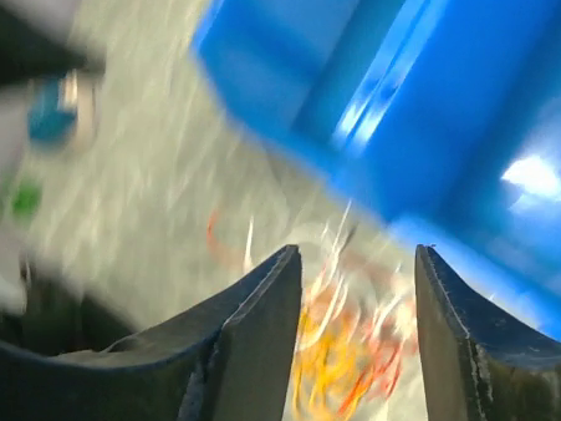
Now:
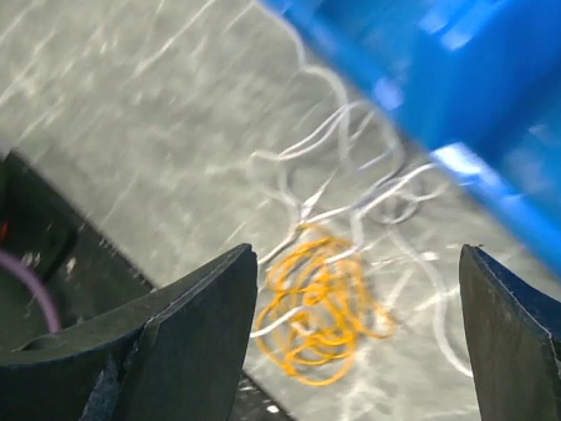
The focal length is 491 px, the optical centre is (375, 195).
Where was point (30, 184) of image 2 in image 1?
[103, 317]
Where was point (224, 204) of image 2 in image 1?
hidden
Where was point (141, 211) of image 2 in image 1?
hidden
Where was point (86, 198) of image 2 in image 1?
[145, 320]
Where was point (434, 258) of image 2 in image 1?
hidden
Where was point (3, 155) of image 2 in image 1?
[81, 296]
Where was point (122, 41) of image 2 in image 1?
[154, 184]
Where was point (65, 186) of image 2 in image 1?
[128, 312]
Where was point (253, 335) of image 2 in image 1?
[288, 417]
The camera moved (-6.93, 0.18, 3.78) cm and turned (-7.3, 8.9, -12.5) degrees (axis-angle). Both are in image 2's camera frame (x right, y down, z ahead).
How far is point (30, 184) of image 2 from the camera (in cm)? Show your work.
In image 1: (103, 317)
Lens distortion: small
Without the rotation = (103, 317) rotated by (7.3, -8.9, 12.5) degrees = (-17, 187)
Disparity in x = -17 - 30 = -47 px
Pixels from centre = -17 - 375 = -392 px
Depth = (focal length * move right - pixels from centre * move ahead) / disparity = (491 * (-6.93) - (-392) * 3.78) / (-47) = (-3402.63 - (-1481.76)) / (-47) = -1920.87 / (-47) = 40.9 cm
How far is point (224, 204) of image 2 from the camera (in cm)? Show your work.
In image 1: hidden, so can't triangulate
Depth by eye ≈ 34.9 cm
